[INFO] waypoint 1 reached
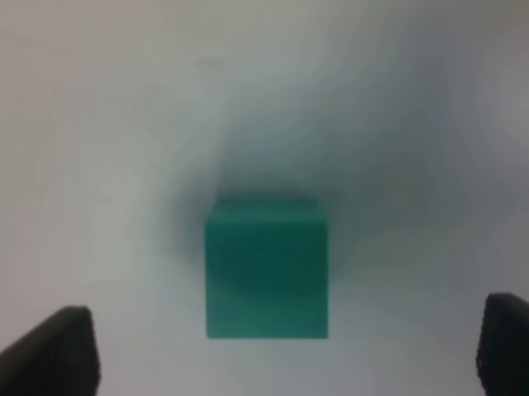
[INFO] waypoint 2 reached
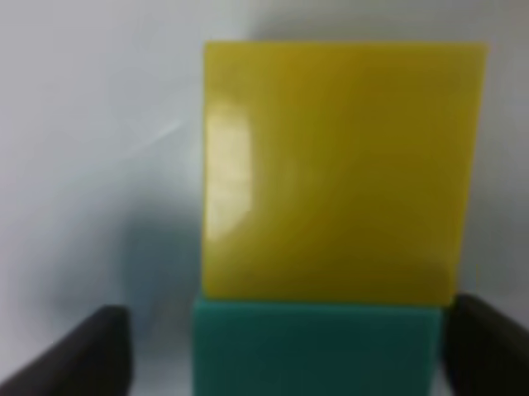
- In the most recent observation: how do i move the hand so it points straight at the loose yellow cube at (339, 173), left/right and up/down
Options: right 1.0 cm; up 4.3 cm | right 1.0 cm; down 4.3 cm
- right 1.0 cm; up 4.3 cm
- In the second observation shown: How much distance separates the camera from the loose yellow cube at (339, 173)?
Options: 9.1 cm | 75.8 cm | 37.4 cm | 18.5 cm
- 9.1 cm
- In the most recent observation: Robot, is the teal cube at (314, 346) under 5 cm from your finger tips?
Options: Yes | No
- Yes
